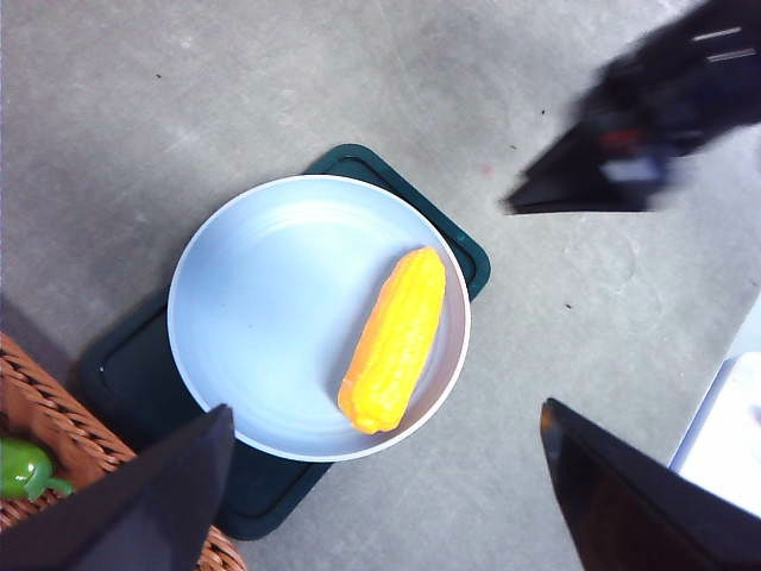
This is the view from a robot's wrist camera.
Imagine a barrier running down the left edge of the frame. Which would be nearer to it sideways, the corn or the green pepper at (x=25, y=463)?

the green pepper

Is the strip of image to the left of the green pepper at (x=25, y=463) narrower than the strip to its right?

yes

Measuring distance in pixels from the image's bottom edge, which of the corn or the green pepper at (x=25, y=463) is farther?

the corn

